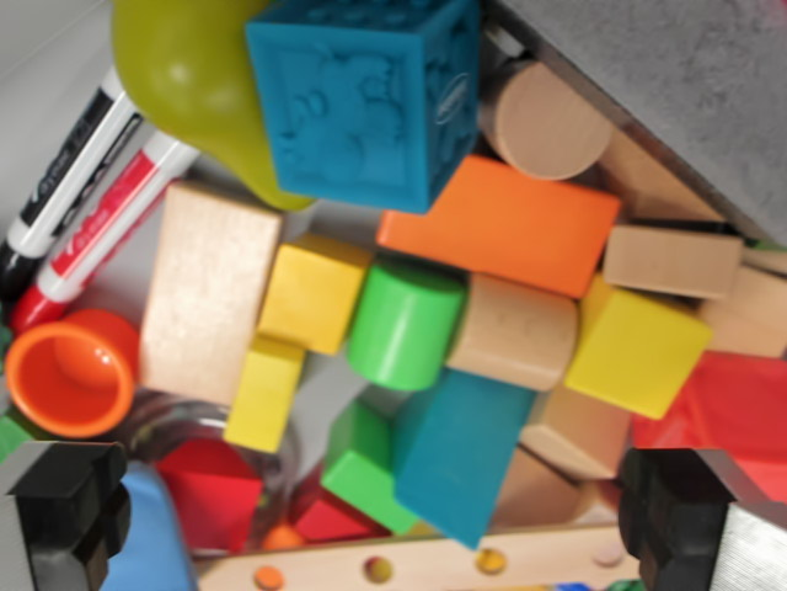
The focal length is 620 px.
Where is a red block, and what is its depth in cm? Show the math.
Pixel: (214, 486)
Edge pixels: (195, 439), (239, 549)
Size in pixels = sqrt((239 - 195)**2 + (549 - 439)**2) = 118 px
Real size ~ 5.3 cm
Distance = focal length * real size / size in pixels = 620 * 5.3 / 118 = 27.8 cm
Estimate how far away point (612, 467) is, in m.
0.287
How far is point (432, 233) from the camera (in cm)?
25.3
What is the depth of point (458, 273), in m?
0.274
